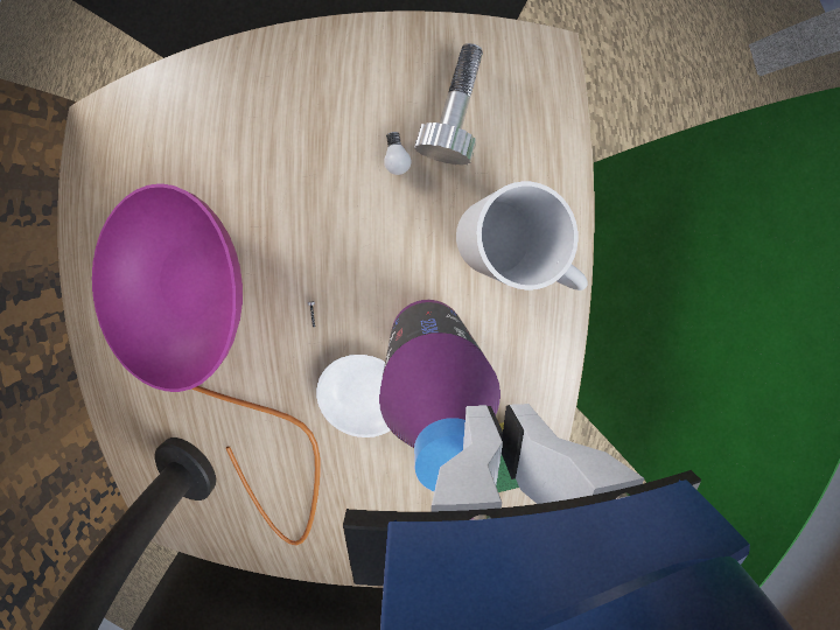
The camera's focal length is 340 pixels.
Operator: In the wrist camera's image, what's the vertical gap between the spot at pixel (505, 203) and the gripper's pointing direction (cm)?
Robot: up by 10.4 cm
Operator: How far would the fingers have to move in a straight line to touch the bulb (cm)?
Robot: approximately 22.4 cm
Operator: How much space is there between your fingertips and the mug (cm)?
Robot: approximately 21.4 cm
